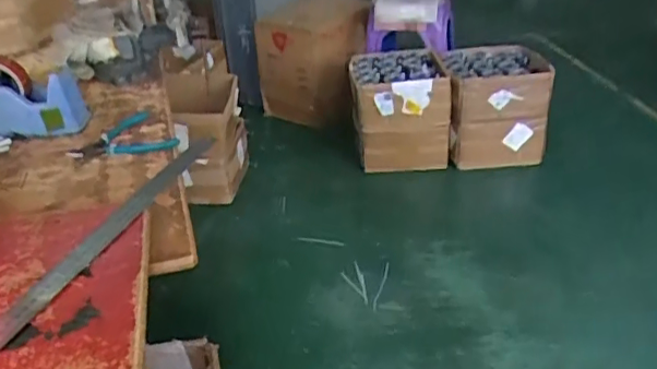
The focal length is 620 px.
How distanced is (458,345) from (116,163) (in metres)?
1.009

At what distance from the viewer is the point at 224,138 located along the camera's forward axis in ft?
7.060

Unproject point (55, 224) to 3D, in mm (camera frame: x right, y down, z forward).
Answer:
(-291, 42, 657)

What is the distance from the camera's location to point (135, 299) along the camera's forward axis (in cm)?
54.3

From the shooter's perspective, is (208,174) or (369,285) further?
(208,174)

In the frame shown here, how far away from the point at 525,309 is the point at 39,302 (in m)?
1.386

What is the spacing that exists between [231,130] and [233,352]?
80.7 centimetres

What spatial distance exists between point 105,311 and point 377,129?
181.8 cm

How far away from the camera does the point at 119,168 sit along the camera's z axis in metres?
0.866

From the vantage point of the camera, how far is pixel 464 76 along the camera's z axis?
2127 millimetres

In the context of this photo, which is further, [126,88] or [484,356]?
[484,356]

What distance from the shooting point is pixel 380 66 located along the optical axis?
230.2 cm

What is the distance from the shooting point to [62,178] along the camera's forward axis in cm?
84.4

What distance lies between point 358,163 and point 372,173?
87mm

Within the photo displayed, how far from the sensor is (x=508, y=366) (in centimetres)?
145.7

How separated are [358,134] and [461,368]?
1113mm

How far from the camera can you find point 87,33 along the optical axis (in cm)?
118.3

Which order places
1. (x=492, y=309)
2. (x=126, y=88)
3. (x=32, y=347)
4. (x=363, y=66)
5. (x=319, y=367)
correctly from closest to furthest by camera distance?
1. (x=32, y=347)
2. (x=126, y=88)
3. (x=319, y=367)
4. (x=492, y=309)
5. (x=363, y=66)

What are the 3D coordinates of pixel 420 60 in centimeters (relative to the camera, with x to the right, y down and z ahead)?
(33.7, -45.2, 225.2)

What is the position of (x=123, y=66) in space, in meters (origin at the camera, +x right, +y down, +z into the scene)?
(-0.403, -0.233, 1.214)

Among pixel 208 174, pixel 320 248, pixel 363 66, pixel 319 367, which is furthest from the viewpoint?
pixel 363 66

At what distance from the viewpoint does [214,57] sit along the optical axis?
2.521 meters
